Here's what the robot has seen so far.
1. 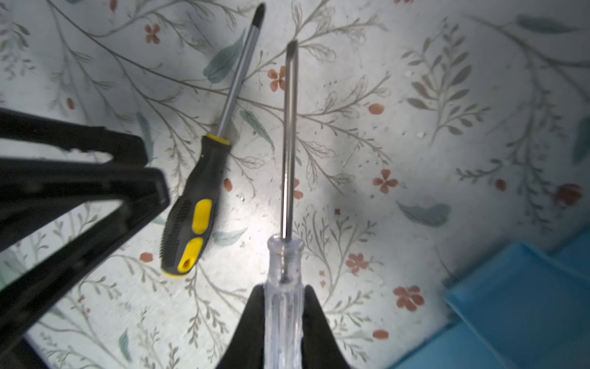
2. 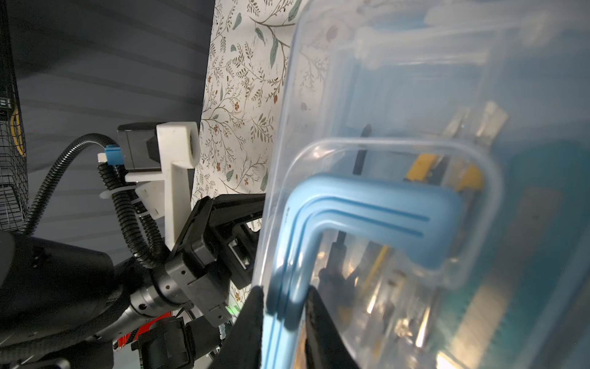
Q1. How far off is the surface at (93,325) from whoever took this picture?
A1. 5.7 inches.

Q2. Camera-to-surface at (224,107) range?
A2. 15.9 inches.

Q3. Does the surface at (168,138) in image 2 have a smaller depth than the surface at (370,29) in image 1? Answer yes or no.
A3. No.

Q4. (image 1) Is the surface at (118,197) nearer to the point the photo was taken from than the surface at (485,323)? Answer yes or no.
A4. Yes.

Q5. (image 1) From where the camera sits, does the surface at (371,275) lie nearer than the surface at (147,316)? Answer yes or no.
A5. Yes.

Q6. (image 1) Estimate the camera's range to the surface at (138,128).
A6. 5.6 inches.

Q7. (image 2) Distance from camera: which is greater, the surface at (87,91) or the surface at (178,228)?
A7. The surface at (87,91).

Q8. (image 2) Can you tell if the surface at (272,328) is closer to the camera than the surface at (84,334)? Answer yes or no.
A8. Yes.

